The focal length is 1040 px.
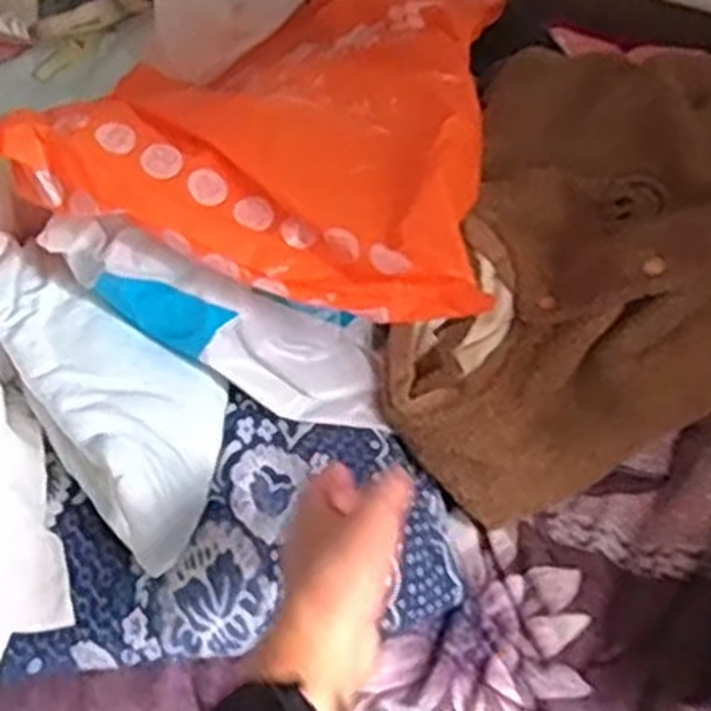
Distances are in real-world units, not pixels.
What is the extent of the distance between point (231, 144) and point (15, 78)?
1.393ft

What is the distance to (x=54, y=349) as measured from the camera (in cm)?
73.1

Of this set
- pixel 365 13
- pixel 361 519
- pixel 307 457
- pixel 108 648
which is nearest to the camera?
pixel 361 519

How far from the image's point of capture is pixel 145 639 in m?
0.68

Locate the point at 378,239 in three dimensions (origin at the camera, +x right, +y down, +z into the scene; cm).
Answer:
(1.4, -7.5, 67.4)

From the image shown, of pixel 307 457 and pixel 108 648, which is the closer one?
pixel 108 648

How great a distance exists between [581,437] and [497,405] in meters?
0.06

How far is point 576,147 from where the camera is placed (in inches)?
30.23

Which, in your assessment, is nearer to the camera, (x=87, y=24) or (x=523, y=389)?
(x=523, y=389)

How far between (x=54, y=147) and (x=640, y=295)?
0.41 m

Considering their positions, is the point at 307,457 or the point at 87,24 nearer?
the point at 307,457

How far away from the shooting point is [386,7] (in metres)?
0.88

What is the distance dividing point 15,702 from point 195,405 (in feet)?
0.76

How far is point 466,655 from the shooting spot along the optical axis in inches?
27.96

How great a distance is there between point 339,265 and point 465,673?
28.3 centimetres

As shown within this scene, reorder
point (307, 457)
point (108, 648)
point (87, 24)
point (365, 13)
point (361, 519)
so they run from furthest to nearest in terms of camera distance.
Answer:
point (87, 24), point (365, 13), point (307, 457), point (108, 648), point (361, 519)

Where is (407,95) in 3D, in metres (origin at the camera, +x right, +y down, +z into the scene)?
(0.037, -0.186, 0.744)

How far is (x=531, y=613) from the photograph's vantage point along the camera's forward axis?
72.3 cm

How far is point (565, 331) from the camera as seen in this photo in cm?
74.5

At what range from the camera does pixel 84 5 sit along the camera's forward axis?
38.33 inches

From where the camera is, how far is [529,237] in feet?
2.52

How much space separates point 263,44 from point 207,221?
0.30 metres

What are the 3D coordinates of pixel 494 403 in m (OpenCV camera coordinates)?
(0.096, 0.033, 0.735)
